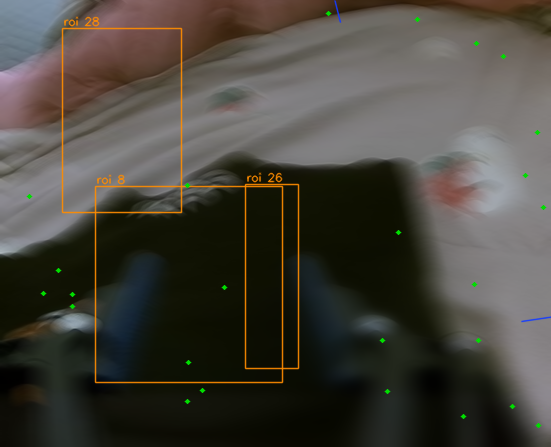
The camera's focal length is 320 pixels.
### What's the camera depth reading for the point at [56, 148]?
48.3 centimeters

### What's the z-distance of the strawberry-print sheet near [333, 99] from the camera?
32.9 centimeters

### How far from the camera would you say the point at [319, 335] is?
9.5 centimeters

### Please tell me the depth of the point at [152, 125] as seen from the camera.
41.6 centimeters

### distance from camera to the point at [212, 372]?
17.2 centimeters

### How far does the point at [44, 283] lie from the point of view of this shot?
25.9 centimeters

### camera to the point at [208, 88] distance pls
42.6 centimeters

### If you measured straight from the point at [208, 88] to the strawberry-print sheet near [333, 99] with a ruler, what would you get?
19.6 centimeters

